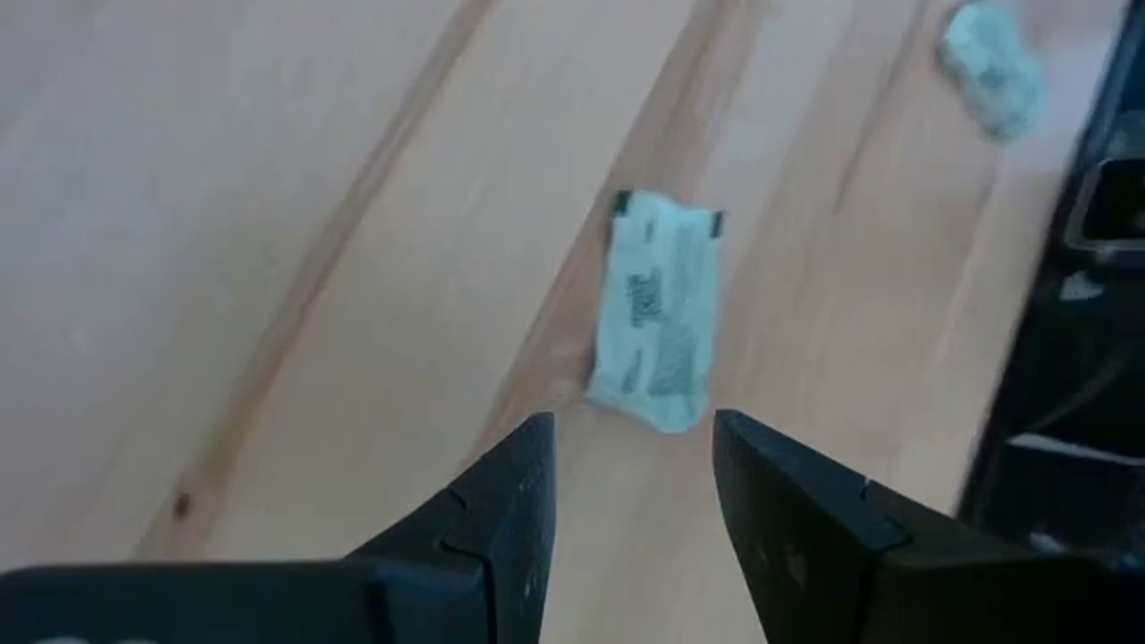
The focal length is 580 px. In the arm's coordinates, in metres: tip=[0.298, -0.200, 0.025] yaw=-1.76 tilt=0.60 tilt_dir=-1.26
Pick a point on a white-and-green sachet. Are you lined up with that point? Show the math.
White-and-green sachet: pixel (653, 313)
Where the gripper would land if lowered vertically: (565, 405)
Offset right in the picture ≈ 0.022 m
Offset up in the picture ≈ 0.019 m
Picture right, in the arm's axes = (cos(yaw), sin(yaw)) = (cos(-1.76), sin(-1.76)) = (-0.188, -0.982)
Picture up, in the arm's axes = (-sin(yaw), cos(yaw)) = (0.982, -0.188)
Move = offset right × picture right + offset up × picture up = 0.022 × (-0.188, -0.982) + 0.019 × (0.982, -0.188) = (0.015, -0.025) m
New position = tip + move = (0.298, -0.200) + (0.015, -0.025) = (0.313, -0.225) m
Distance to move = √(0.015² + (-0.025)²) = 0.029 m
Lined up (within 0.02 m)? 0.029 ≥ 0.02, so no
